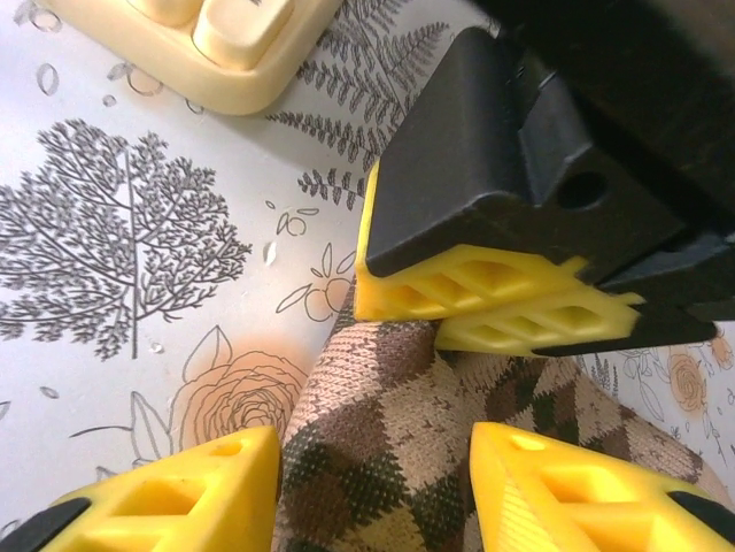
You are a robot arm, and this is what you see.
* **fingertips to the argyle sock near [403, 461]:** 1.3 cm
